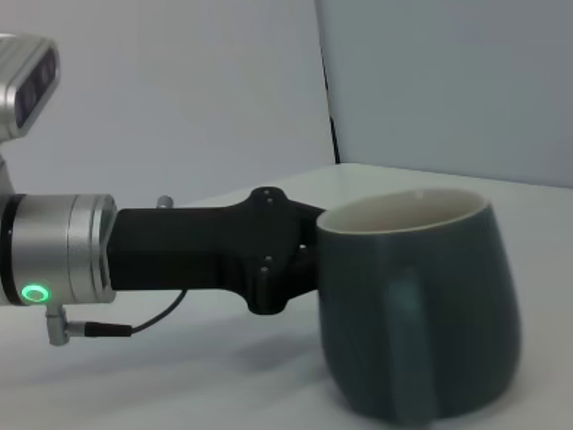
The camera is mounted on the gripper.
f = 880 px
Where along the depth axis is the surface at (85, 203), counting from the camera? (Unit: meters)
about 0.450 m
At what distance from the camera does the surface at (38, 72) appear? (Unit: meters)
about 0.430 m
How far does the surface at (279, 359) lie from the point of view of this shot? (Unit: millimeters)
about 489 mm
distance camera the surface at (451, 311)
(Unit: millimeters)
about 381 mm
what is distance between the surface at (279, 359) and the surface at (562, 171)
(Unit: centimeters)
about 37.8 cm
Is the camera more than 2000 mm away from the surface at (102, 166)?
no
